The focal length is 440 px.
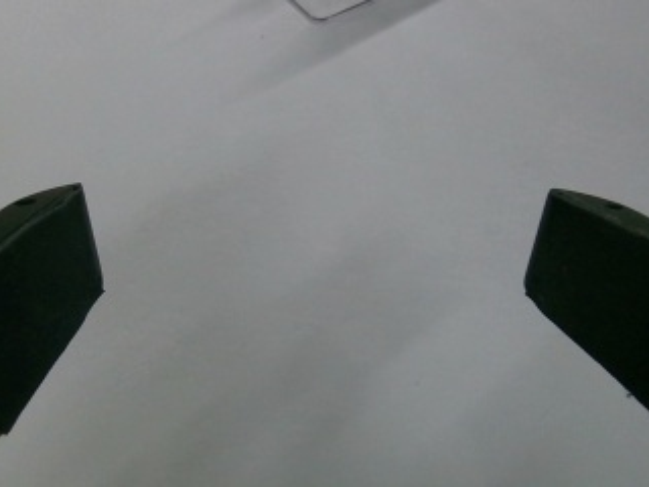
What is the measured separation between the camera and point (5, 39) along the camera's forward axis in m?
0.24

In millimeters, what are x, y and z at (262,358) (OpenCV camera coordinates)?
(-24, 43, 165)

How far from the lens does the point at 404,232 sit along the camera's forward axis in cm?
19.6

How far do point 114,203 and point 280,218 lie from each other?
0.08 metres

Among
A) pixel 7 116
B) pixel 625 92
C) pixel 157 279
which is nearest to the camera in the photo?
pixel 157 279

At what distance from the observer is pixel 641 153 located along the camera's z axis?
228 millimetres

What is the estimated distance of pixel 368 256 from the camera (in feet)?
0.62

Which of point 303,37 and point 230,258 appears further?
point 303,37

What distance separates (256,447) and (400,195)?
122 millimetres

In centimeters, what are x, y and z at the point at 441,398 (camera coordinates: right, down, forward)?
(4.2, 5.6, 16.3)

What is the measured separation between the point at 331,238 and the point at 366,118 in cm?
7.4

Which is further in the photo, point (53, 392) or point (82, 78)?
point (82, 78)

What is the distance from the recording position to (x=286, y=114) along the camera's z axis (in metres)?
0.23

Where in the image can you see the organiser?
(325, 7)

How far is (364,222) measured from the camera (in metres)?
0.20

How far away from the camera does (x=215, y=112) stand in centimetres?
22.3

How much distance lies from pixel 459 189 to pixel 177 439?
158 millimetres

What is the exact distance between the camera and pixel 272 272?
18.2 centimetres
